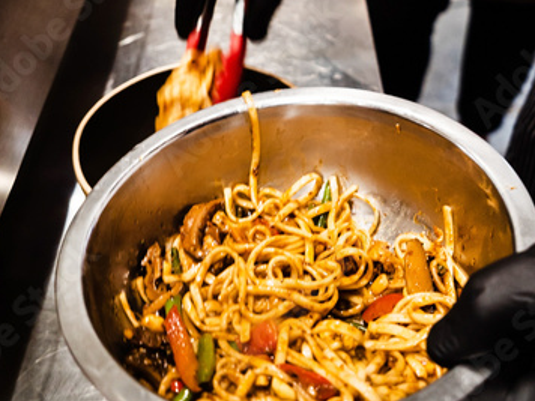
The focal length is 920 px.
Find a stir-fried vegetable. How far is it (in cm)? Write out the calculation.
Pixel: (182, 347)
Edges: (170, 299), (194, 391)
Size in pixels = sqrt((194 - 170)**2 + (391 - 299)**2) = 95 px
Actual size ~ 6.6 cm
Distance = focal length * actual size / size in pixels = 920 * 6.6 / 95 = 63.9 cm
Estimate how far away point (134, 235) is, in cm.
67.6
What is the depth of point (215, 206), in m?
0.727
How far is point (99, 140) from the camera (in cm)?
79.6
